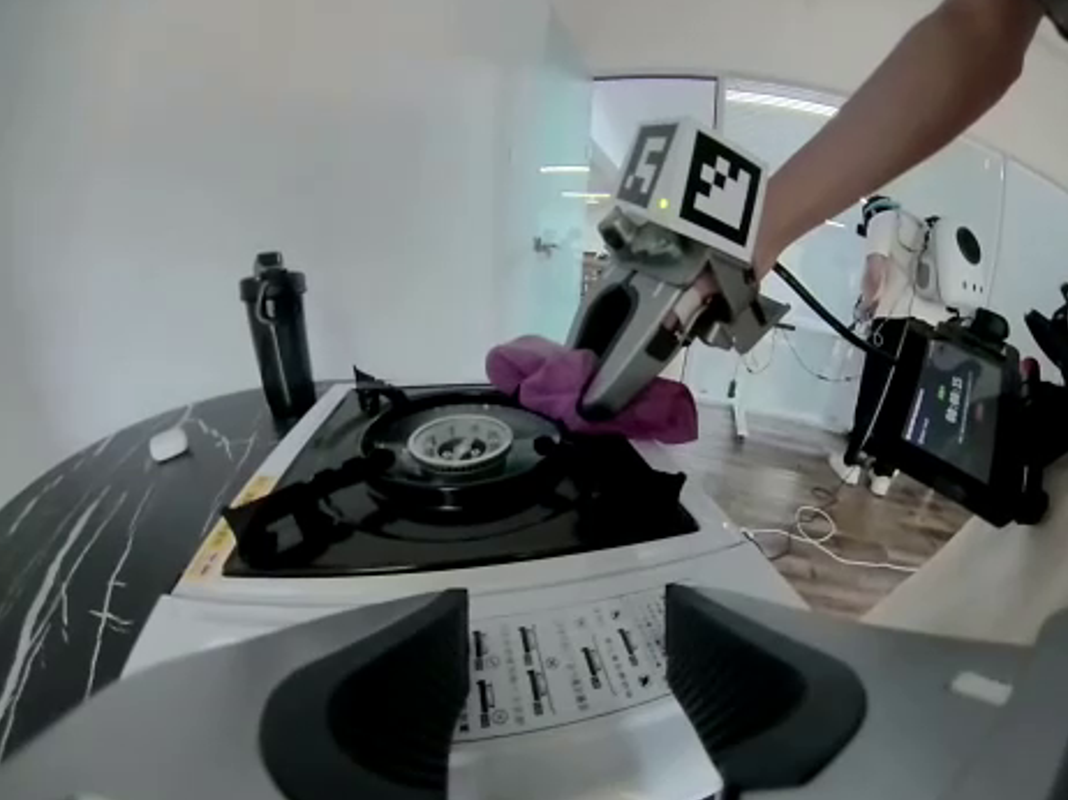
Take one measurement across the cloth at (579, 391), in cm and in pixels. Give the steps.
Physical size ~ 16.5 cm
Opposite edges: (487, 361), (698, 431)
Apparent size = sqrt((698 - 487)**2 + (431 - 361)**2) = 222 px
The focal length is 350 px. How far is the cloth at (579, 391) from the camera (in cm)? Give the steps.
Depth = focal length * physical size / apparent size = 350 * 16.5 / 222 = 26.0 cm
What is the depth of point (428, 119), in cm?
98.1
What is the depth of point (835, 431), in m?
2.406
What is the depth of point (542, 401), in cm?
24.7
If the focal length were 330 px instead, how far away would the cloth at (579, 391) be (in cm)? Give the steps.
Depth = focal length * physical size / apparent size = 330 * 16.5 / 222 = 24.5 cm
